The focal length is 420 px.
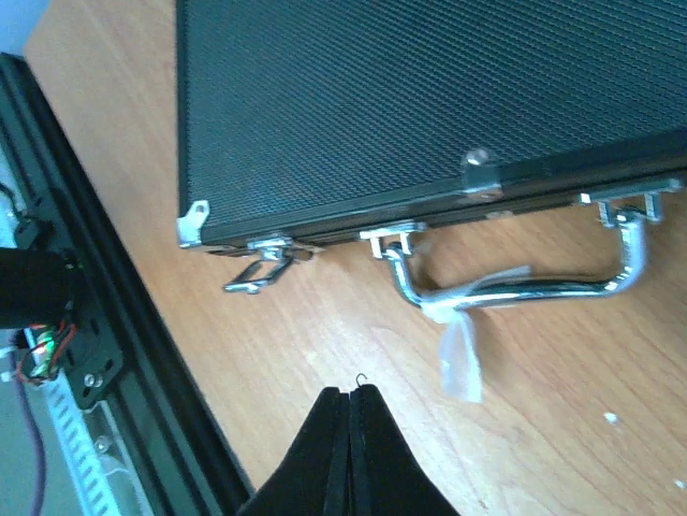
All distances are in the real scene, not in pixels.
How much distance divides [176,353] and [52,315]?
0.111 m

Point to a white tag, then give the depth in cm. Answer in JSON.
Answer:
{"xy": [462, 348], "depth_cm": 19.4}

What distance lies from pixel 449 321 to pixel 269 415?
12.7cm

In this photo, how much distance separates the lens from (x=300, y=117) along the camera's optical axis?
18.3 centimetres

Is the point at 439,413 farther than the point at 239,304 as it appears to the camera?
No

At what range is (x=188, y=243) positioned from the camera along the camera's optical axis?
0.674 feet

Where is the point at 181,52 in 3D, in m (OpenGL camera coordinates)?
(-0.087, 0.110, -0.223)

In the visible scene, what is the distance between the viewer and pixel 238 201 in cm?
19.5

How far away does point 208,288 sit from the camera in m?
0.285

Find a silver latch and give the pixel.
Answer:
(263, 270)

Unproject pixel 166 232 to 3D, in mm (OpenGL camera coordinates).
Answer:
(-130, 18, -308)

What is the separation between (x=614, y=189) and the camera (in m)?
0.153

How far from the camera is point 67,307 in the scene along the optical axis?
13.09 inches

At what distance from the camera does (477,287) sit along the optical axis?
193mm

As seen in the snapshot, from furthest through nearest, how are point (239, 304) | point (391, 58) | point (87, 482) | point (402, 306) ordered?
point (87, 482)
point (239, 304)
point (402, 306)
point (391, 58)

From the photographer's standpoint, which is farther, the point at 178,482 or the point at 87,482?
the point at 87,482

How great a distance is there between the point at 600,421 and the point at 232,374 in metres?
0.203

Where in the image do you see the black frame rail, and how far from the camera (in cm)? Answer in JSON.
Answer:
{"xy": [119, 324], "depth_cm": 32.2}

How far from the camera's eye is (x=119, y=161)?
1.121 ft

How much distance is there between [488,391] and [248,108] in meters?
0.175
